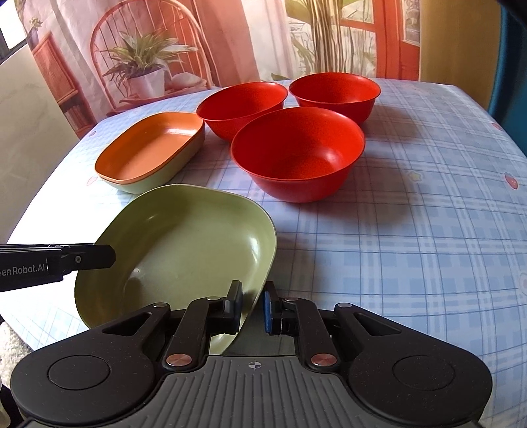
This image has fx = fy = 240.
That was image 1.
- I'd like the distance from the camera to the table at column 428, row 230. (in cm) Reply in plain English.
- It's about 18.1 cm away.
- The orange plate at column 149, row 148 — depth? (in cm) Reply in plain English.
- Looks like 35.1 cm.
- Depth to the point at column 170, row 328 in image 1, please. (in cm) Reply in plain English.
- Depth: 8.1 cm.
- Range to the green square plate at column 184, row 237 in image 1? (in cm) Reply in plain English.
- It's 20.0 cm away.
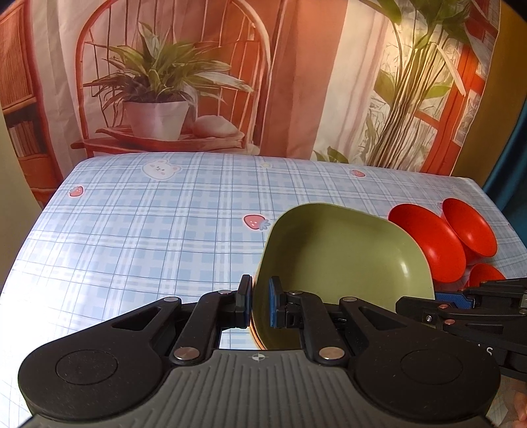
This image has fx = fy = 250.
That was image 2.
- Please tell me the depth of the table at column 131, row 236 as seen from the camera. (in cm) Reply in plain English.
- 26.0 cm.
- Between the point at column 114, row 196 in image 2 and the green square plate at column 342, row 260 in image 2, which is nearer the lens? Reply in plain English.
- The green square plate at column 342, row 260 in image 2 is the nearer one.
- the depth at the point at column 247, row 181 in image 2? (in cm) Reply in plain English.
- Depth: 35.6 cm.
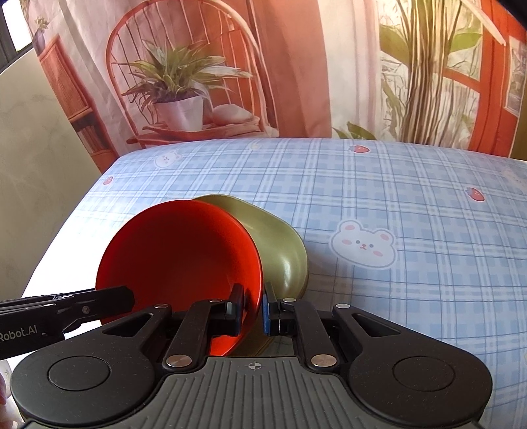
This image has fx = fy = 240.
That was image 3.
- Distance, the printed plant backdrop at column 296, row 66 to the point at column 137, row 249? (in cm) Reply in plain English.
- roughly 41.0 cm
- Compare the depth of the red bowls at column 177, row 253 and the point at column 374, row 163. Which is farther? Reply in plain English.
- The point at column 374, row 163 is more distant.
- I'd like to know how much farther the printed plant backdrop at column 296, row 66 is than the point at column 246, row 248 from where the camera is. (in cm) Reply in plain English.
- The printed plant backdrop at column 296, row 66 sits 23.0 cm further back.
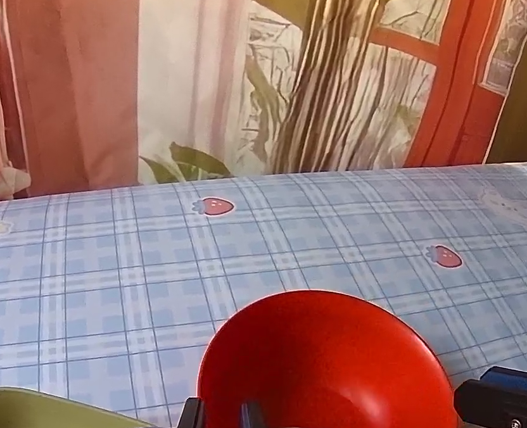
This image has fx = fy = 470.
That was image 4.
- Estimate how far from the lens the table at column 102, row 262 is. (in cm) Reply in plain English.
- 30.9 cm, roughly.
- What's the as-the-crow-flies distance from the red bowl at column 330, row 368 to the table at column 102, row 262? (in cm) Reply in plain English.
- I get 17.0 cm.
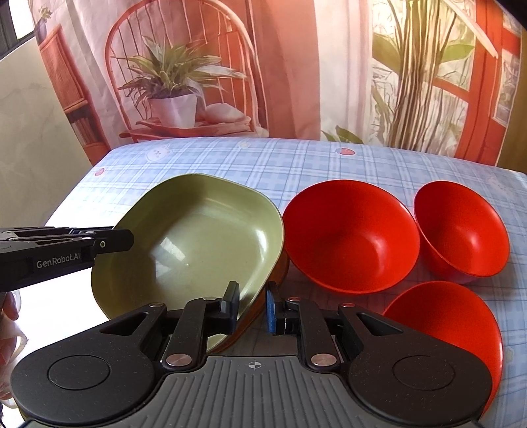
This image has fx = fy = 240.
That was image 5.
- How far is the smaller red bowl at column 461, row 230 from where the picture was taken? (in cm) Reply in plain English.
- The smaller red bowl at column 461, row 230 sits about 21.3 cm away.
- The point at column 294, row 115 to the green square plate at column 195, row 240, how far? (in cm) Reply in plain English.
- I'd say 39.5 cm.
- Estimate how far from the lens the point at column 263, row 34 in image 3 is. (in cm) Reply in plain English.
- It's roughly 33.7 cm from the lens.
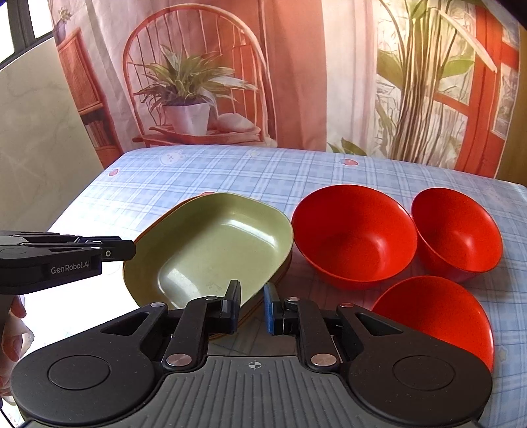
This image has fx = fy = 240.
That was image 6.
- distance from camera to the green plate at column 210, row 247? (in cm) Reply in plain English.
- The depth is 24.3 cm.
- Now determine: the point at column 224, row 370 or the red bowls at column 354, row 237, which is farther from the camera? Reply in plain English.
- It would be the red bowls at column 354, row 237.
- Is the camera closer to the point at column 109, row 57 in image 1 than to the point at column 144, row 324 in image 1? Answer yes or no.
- no
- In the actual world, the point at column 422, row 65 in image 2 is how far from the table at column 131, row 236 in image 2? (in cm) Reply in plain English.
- Best guess: 60.2 cm.
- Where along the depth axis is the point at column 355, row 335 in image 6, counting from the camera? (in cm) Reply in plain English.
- Around 6.7 cm.
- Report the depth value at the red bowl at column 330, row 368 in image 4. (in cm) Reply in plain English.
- Maybe 23.3 cm.
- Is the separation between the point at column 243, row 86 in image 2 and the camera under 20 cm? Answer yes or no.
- no
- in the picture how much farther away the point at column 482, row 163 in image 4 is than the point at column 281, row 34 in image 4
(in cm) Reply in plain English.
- Roughly 12.4 cm.
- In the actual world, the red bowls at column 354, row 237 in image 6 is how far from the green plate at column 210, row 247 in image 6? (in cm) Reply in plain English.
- Looks like 15.6 cm.
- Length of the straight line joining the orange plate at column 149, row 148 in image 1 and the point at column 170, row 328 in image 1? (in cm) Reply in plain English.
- Just about 34.2 cm.
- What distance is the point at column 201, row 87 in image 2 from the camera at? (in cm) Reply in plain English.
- Roughly 41.4 cm.
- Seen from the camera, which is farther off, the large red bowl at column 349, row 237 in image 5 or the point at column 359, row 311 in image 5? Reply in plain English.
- The large red bowl at column 349, row 237 in image 5, I'd say.
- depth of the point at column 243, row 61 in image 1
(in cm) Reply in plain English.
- About 52.9 cm from the camera.
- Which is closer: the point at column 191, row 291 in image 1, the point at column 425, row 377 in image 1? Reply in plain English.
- The point at column 425, row 377 in image 1 is the nearer one.
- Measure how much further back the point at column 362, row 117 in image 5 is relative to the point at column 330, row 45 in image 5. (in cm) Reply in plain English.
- 8.7 cm behind.
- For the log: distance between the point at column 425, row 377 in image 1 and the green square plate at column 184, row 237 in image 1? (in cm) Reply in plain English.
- It comes to 18.9 cm.
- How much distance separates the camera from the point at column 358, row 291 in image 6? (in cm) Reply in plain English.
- 22.0 cm.
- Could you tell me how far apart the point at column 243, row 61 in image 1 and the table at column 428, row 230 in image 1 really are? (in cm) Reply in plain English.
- The distance is about 58.6 cm.
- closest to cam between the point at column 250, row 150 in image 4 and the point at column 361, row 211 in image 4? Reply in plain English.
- It's the point at column 361, row 211 in image 4.
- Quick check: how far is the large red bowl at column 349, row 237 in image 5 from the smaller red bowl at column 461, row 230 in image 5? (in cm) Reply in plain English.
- Just about 14.9 cm.
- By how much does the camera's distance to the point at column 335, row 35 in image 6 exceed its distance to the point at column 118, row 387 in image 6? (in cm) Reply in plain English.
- The gap is 28.1 cm.
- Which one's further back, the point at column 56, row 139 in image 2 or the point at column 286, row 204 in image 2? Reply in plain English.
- The point at column 56, row 139 in image 2, I'd say.
